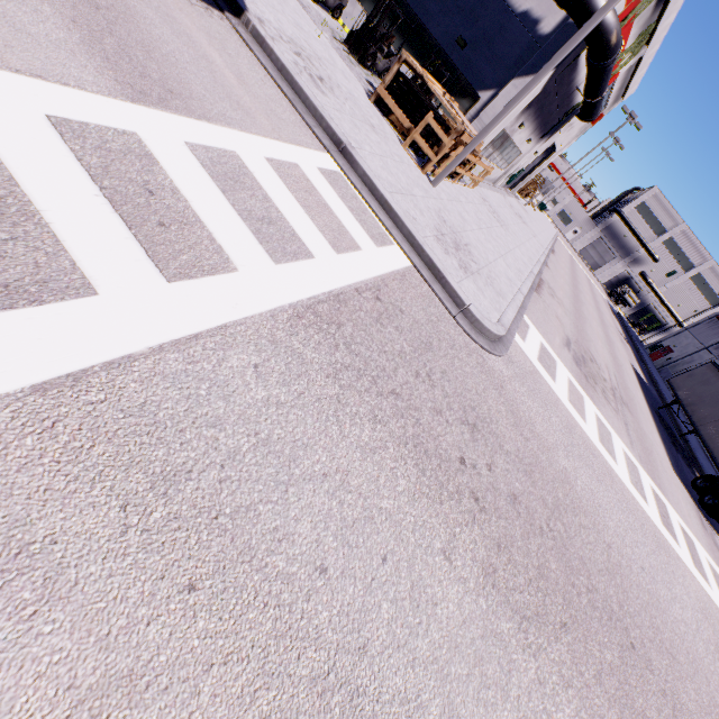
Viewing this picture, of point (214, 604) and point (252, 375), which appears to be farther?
point (252, 375)

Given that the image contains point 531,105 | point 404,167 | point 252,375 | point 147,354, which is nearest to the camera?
point 147,354

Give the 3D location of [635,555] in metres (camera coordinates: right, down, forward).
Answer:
(5.58, 3.96, 7.27)

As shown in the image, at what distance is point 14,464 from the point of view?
74.7 inches

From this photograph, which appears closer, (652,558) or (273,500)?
(273,500)

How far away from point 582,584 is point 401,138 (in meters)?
12.6

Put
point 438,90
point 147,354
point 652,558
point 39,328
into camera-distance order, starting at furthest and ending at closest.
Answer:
point 438,90
point 652,558
point 147,354
point 39,328

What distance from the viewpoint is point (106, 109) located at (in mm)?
3732

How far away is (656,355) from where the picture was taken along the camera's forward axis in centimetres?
4659

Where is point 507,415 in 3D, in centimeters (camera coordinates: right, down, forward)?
(271, 102, 661)

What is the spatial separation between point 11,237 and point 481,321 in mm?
7085

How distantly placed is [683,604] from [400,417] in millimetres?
8506

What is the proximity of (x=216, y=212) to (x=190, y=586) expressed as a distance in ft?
11.9

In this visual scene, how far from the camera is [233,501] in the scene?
2.55 meters

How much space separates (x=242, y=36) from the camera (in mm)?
7453

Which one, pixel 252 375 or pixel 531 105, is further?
pixel 531 105

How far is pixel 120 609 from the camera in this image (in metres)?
1.89

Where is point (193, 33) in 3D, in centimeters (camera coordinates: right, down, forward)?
(-280, -552, 608)

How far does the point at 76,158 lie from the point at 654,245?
8615cm

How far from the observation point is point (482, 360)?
23.6 feet

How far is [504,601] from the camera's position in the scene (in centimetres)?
393

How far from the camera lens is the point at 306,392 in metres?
3.56

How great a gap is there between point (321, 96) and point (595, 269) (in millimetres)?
79909
